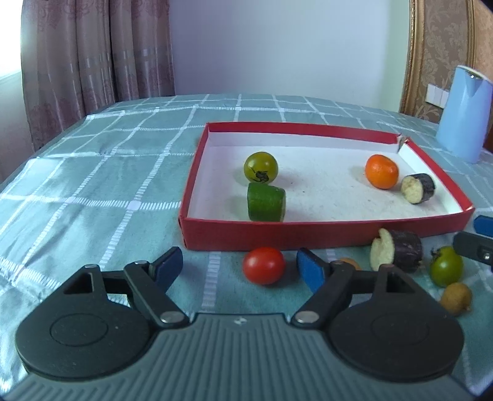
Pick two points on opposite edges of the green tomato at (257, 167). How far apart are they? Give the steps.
True span ≈ 3.4 cm
Opposite edges: (243, 167), (277, 167)
Span in pixels = 277 - 243 = 34 px
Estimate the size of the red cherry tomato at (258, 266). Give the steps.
True span ≈ 2.8 cm
Opposite edges: (242, 266), (285, 266)
Span in pixels = 285 - 242 = 43 px
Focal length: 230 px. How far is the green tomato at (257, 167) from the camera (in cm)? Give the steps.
Depth = focal length * true span / span in pixels = 230 * 3.4 / 34 = 23.0 cm
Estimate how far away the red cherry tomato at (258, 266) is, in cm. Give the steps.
Depth = focal length * true span / span in pixels = 230 * 2.8 / 43 = 15.0 cm
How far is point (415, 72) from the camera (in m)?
0.686
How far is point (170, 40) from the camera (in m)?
1.032
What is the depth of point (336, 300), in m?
0.068
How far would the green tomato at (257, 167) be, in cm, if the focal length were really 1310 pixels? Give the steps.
Depth = focal length * true span / span in pixels = 1310 * 3.4 / 34 = 131.0 cm
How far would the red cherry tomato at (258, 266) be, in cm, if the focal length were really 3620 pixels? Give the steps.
Depth = focal length * true span / span in pixels = 3620 * 2.8 / 43 = 235.7 cm
